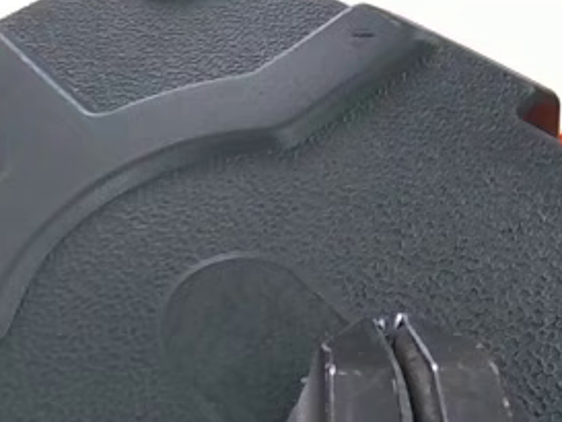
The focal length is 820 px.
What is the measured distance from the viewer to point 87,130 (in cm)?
15.1

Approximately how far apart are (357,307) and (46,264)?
4.9 centimetres

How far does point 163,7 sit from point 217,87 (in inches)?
1.45

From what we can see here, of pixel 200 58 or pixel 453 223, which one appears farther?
pixel 200 58

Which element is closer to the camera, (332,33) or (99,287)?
(99,287)

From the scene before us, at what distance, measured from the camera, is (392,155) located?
0.136 metres

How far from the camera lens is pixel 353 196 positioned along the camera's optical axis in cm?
13.1

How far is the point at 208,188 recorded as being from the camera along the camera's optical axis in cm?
13.6

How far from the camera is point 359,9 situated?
6.34 inches

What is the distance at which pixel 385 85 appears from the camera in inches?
5.78

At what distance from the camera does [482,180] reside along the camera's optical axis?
0.427 feet

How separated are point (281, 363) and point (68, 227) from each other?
44 mm

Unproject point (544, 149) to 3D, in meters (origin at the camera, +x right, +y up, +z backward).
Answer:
(0.043, 0.010, -0.133)

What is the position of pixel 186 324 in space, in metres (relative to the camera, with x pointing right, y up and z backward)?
(-0.014, -0.017, -0.118)

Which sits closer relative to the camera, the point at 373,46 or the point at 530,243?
the point at 530,243

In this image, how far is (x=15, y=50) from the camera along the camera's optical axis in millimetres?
176

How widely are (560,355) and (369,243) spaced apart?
1.31 inches

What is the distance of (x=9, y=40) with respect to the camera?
0.591 feet

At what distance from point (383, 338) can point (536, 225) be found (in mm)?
48

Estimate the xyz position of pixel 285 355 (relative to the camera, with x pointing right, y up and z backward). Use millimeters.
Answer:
(1, -20, -113)
